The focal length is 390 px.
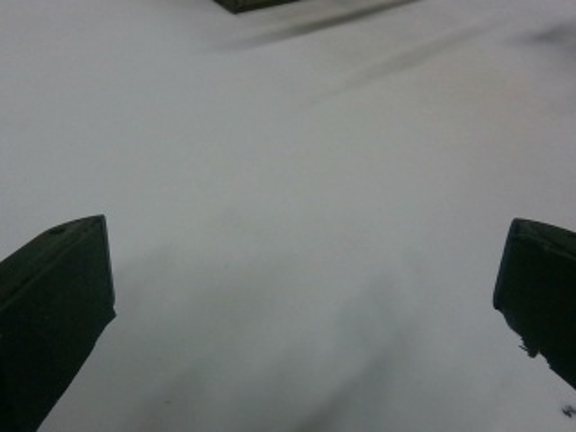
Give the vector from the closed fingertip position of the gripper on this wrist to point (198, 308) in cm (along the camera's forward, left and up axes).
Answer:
(2.3, 3.5, -2.5)

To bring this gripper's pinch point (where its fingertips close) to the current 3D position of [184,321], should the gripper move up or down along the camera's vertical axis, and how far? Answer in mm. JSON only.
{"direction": "down", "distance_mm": 29}

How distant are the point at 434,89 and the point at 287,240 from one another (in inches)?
7.17

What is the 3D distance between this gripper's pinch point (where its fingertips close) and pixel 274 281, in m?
0.042

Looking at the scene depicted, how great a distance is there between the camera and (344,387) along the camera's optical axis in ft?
0.423

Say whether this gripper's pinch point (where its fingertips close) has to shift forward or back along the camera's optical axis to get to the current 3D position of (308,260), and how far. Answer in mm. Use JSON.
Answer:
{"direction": "forward", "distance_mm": 47}

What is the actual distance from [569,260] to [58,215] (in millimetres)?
163

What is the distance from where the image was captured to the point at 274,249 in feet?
0.528

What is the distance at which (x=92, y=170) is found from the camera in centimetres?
16.9

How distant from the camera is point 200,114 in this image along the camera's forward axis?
210 millimetres

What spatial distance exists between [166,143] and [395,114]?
0.141m

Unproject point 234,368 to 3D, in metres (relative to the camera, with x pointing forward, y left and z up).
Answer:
(0.126, 0.017, -0.049)

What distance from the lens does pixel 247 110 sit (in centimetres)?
22.0

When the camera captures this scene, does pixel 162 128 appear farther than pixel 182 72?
No

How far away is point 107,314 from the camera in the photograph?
0.268ft

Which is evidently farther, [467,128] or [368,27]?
[368,27]

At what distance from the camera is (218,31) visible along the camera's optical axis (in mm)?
273

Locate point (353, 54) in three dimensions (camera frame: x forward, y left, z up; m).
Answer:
(0.289, -0.048, 0.118)

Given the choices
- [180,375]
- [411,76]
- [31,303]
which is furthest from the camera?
[411,76]

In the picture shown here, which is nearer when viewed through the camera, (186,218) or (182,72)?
(186,218)

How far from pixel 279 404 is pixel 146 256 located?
0.235 feet

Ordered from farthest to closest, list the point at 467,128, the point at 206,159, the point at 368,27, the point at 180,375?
the point at 368,27 > the point at 467,128 > the point at 206,159 > the point at 180,375

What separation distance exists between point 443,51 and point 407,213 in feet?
0.652

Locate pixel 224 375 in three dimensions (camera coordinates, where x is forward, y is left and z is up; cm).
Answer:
(12.3, 2.1, -5.1)

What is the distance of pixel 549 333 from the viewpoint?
76mm

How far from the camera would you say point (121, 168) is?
174 mm

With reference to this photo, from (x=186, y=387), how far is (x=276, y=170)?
109 millimetres
